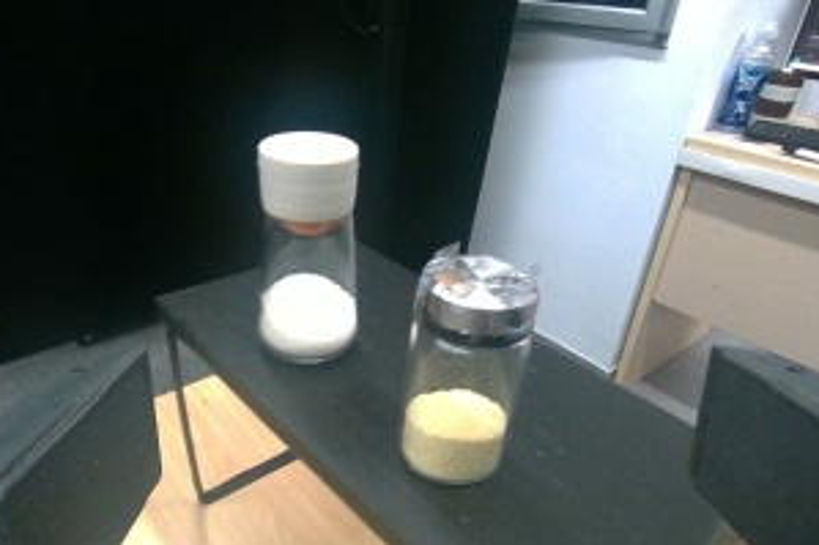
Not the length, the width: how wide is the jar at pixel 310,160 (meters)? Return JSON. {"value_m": 0.052}
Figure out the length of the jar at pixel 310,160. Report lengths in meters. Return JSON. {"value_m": 0.139}
